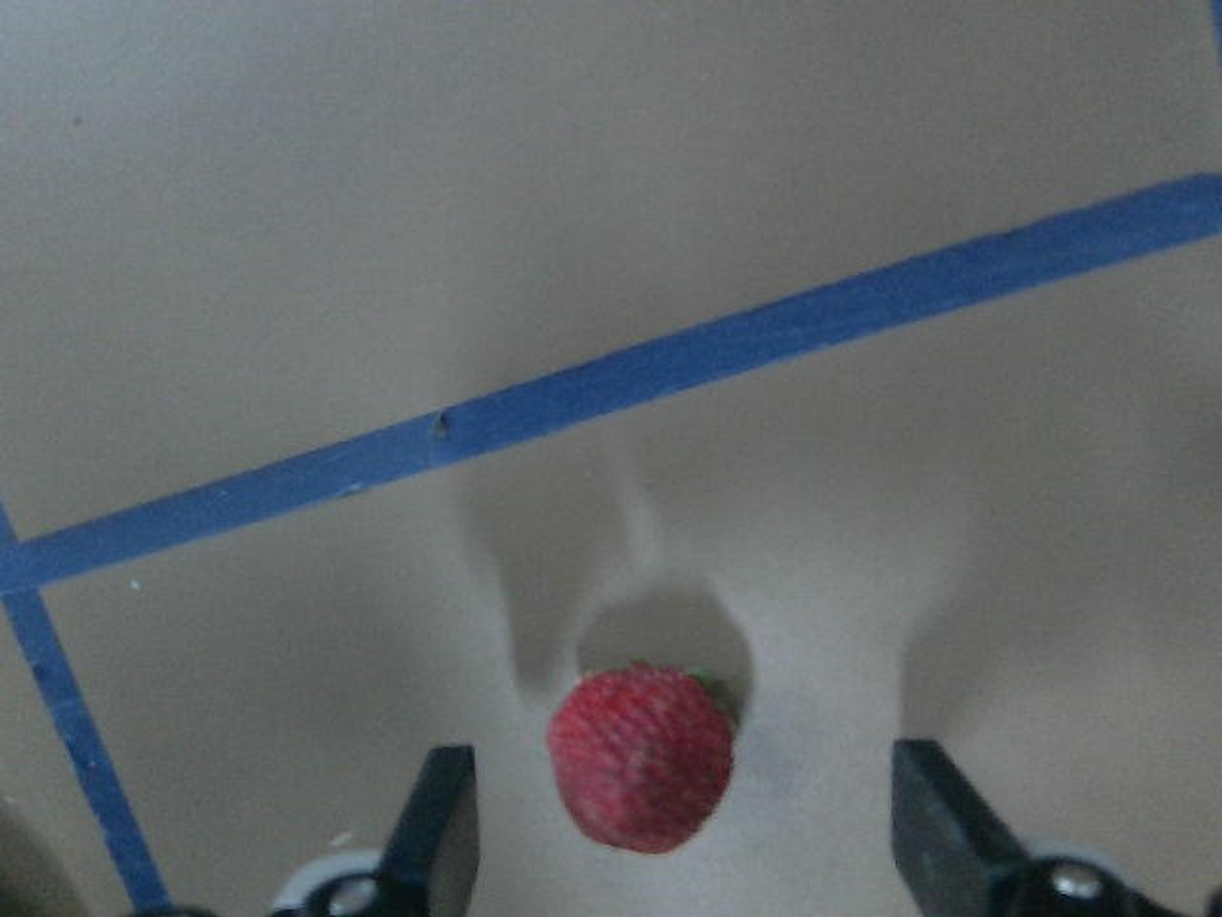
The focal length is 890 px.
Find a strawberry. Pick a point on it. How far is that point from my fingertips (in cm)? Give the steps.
Where the fingertips would meet: at (680, 780), depth ≈ 16.0 cm
Strawberry: at (638, 736), depth ≈ 14.9 cm
Ahead = object depth - fingertip depth = 14.9 - 16.0 = -1.1 cm
Right of the fingertips ≈ -0.8 cm
Down from the fingertips ≈ -1.2 cm
Distance = sqrt(ahead^2 + right^2 + down^2) = sqrt((-1.1)^2 + (-0.8)^2 + (-1.2)^2) = 1.8 cm
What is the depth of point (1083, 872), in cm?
10.6
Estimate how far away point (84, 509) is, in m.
0.176
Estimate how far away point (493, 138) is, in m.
0.148
